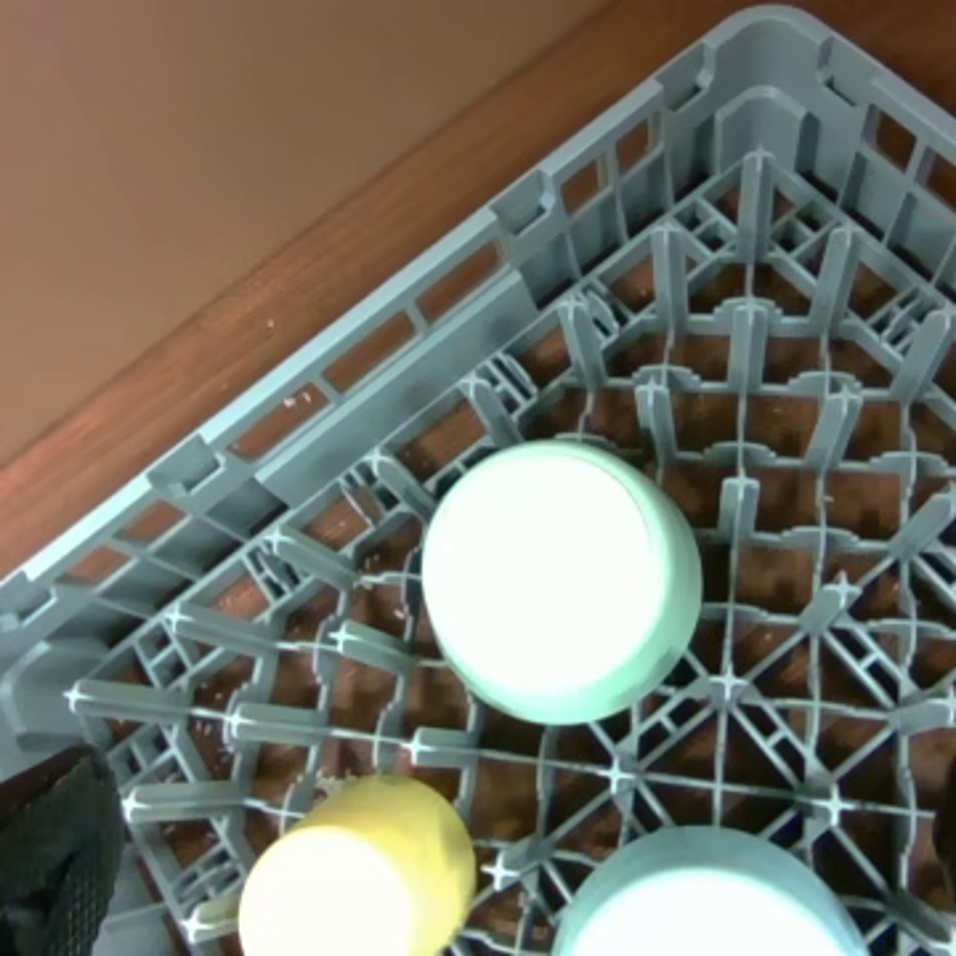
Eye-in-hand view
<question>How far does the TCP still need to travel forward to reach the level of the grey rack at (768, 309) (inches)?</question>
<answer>13.2 inches</answer>
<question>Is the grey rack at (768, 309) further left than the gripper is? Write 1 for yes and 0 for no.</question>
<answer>0</answer>
